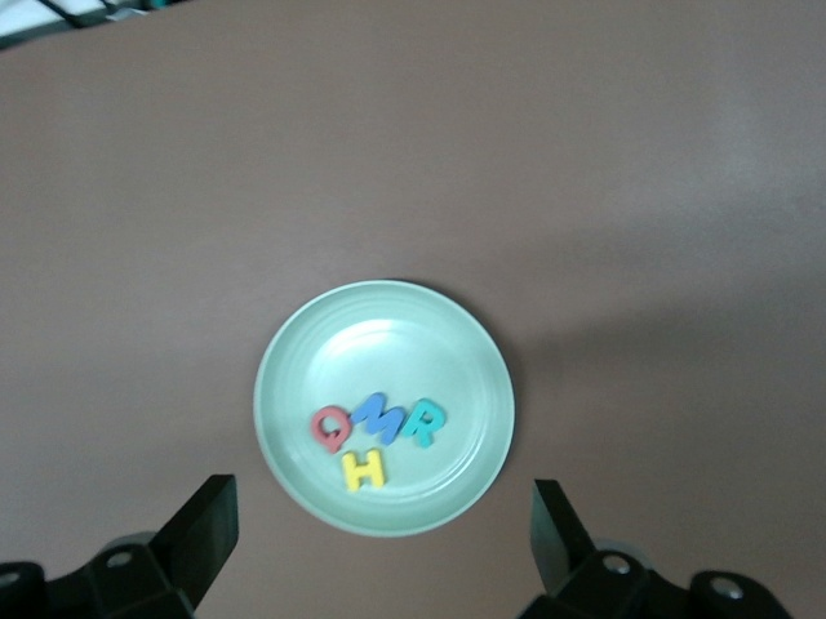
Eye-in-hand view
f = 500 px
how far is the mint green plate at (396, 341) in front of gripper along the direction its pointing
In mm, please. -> 235 millimeters
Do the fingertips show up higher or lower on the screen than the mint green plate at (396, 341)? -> Lower
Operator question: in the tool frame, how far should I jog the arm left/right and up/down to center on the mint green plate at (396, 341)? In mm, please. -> Left: 6 millimeters, then up: 21 millimeters
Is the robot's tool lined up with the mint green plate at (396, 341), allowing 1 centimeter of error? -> No
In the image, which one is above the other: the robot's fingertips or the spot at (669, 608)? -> The robot's fingertips
